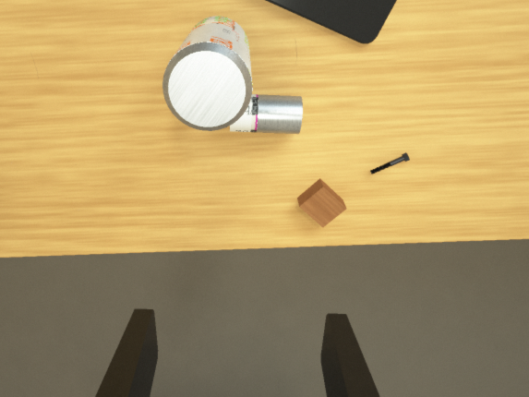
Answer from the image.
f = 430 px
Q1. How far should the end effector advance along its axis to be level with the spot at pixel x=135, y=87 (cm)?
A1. 29.8

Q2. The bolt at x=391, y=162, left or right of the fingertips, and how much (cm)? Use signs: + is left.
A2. -14.1

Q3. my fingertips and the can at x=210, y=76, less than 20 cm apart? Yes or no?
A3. yes

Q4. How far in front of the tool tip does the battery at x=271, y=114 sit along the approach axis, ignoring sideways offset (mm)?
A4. 267

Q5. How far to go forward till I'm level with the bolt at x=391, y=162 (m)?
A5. 0.294

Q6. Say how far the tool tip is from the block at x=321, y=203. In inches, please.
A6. 12.5

